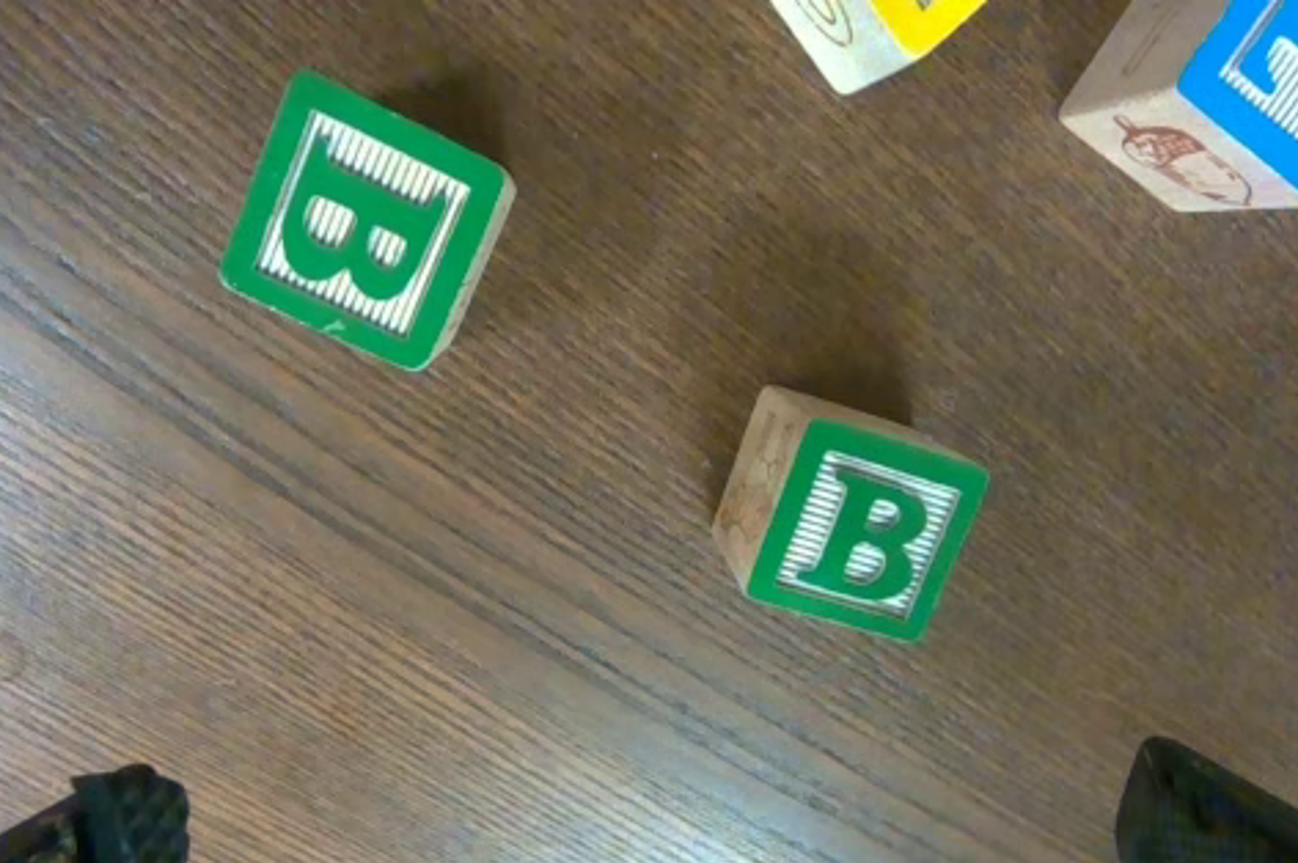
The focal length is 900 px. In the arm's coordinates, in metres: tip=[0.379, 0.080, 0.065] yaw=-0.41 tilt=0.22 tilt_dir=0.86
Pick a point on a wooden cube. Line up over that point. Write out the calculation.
Wooden cube: pixel (864, 39)
Spot straight below the gripper: (597, 581)
Offset right in the image ~ 0.037 m
Offset up in the image ~ 0.088 m
Image right, in the arm's axes = (cos(yaw), sin(yaw)) = (cos(-0.41), sin(-0.41)) = (0.917, -0.399)
Image up, in the arm's axes = (-sin(yaw), cos(yaw)) = (0.399, 0.917)
Move = offset right * image right + offset up * image up = 0.037 * (0.917, -0.399) + 0.088 * (0.399, 0.917) = (0.069, 0.066) m
Target = tip + move = (0.379, 0.080) + (0.069, 0.066) = (0.448, 0.146) m
Length of the move = sqrt(0.069**2 + 0.066**2) = 0.095 m
Lined up to begin with (within 0.02 m)? 0.095 >= 0.02, so no
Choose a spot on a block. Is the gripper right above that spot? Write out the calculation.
Block: pixel (378, 204)
Spot straight below the gripper: (597, 581)
Offset right in the image ~ -0.030 m
Offset up in the image ~ 0.064 m
Image right, in the arm's axes = (cos(yaw), sin(yaw)) = (cos(-0.41), sin(-0.41)) = (0.917, -0.399)
Image up, in the arm's axes = (-sin(yaw), cos(yaw)) = (0.399, 0.917)
Move = offset right * image right + offset up * image up = -0.030 * (0.917, -0.399) + 0.064 * (0.399, 0.917) = (-0.002, 0.071) m
Target = tip + move = (0.379, 0.080) + (-0.002, 0.071) = (0.377, 0.151) m
Length of the move = sqrt((-0.002)**2 + 0.071**2) = 0.071 m
Lined up (within 0.02 m)? 0.071 >= 0.02, so no
